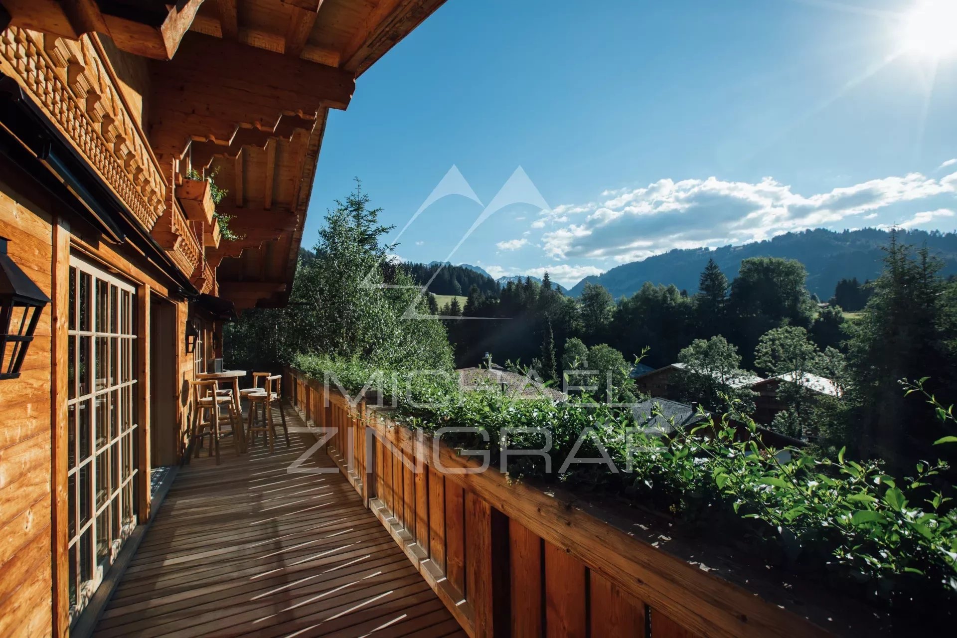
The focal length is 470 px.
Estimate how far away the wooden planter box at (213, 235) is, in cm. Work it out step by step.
Edges: (214, 218), (215, 248)
True size ≈ 33.8 cm
Size in pixels = √((215 - 214)² + (248 - 218)²) = 30 px
Distance from the camera = focal length × true size / size in pixels = 470 × 33.8 / 30 = 529.5 cm
